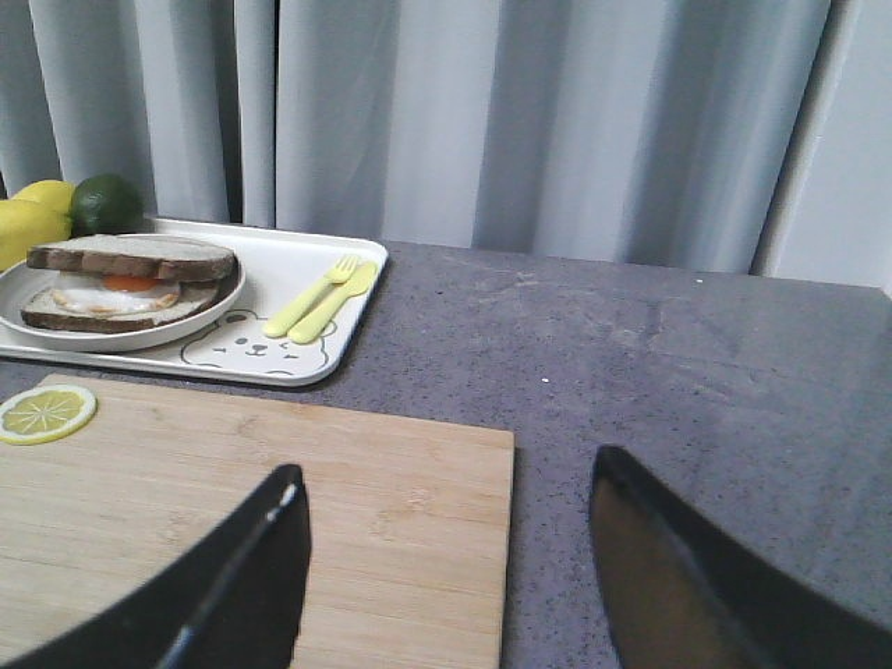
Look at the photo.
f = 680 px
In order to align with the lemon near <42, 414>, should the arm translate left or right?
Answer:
left
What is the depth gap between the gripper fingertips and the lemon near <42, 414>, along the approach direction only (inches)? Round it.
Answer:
About 11 in along the axis.
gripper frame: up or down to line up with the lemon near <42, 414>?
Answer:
Go down.
